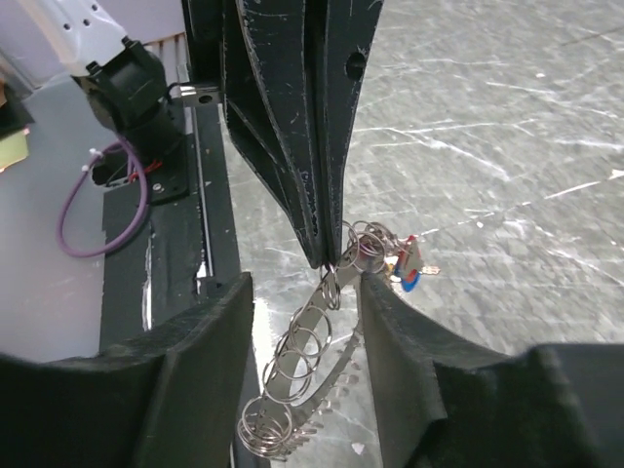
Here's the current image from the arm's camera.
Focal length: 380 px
Question: Please determine whether the surface at (456, 94) is closer to the camera than the surface at (163, 407).
[A] No
[B] Yes
Answer: A

Question: How far is the surface at (175, 74) to the surface at (329, 52)?
[A] 0.600 m
[B] 0.387 m
[C] 0.932 m
Answer: A

Question: Camera distance of the surface at (175, 74)?
[A] 0.635 m
[B] 1.388 m
Answer: A

Question: How far is the surface at (516, 28) from me, looking through this camera?
[A] 0.564 m
[B] 0.300 m
Answer: A

